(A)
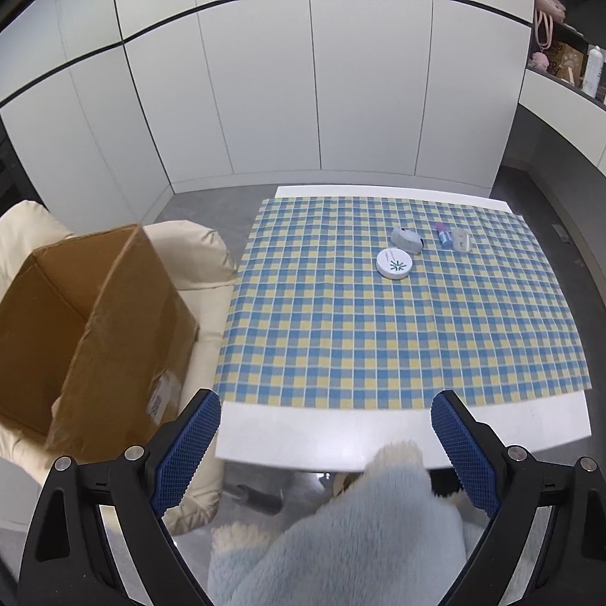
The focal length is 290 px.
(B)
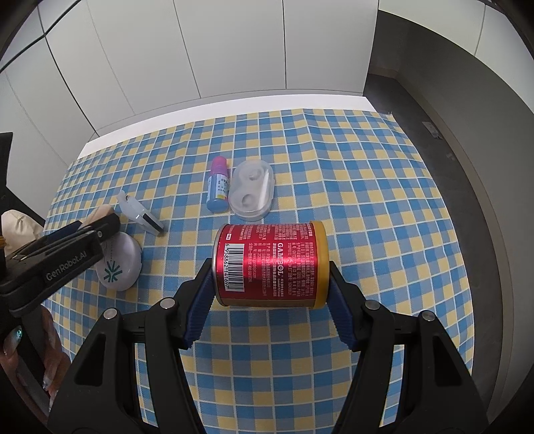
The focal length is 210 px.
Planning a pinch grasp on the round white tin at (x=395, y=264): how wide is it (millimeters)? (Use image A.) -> 59
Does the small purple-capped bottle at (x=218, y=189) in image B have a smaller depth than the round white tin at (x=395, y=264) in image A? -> Yes
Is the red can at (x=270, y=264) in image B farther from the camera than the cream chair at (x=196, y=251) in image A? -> No
